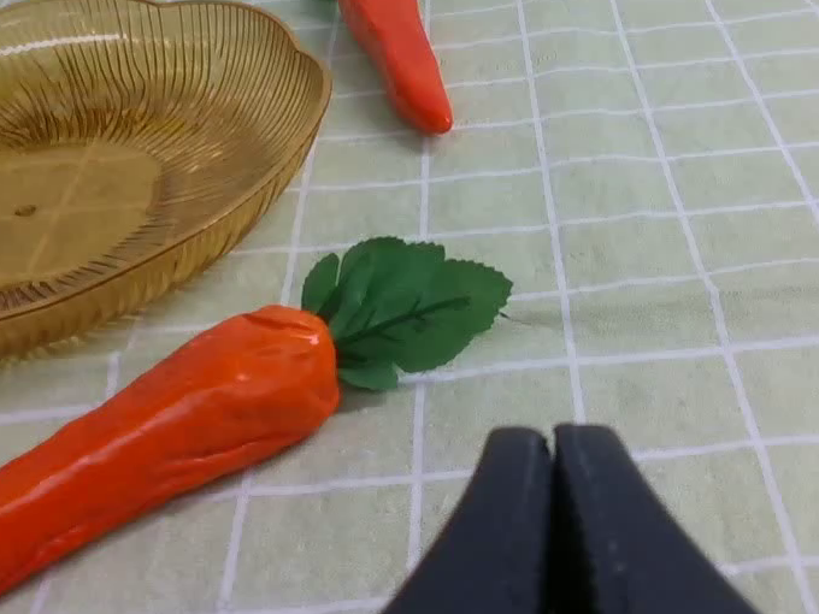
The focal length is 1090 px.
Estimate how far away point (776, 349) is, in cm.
33.4
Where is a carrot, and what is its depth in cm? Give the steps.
Location: (237, 395)
Edge pixels: (124, 388), (181, 493)
Size in the image = √((181 − 124)² + (493 − 388)²) = 119 px
Actual size ≈ 3.2 cm
Distance = focal length × actual size / size in the image = 1090 × 3.2 / 119 = 29.3 cm
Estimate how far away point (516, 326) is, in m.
0.35
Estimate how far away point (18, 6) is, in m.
0.50
